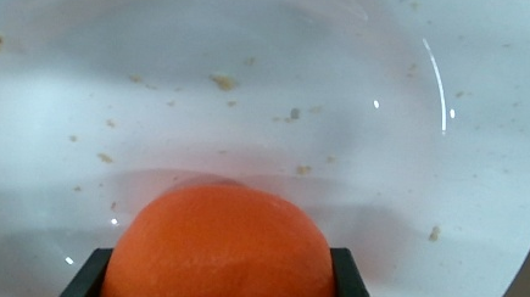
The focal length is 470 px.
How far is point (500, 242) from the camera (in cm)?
16.6
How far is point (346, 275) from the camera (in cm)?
13.4
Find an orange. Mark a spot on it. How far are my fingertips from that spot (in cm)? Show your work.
Where the fingertips would meet: at (221, 267), depth ≈ 16.4 cm
Orange: at (218, 287), depth ≈ 12.0 cm
Forward = object depth − fingertip depth = 12.0 − 16.4 = -4.4 cm
Right of the fingertips ≈ 0.2 cm
Down from the fingertips ≈ -1.2 cm
Total distance = √(forward² + right² + down²) = √((-4.4)² + 0.2² + (-1.2)²) = 4.6 cm
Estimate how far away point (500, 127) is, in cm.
15.3
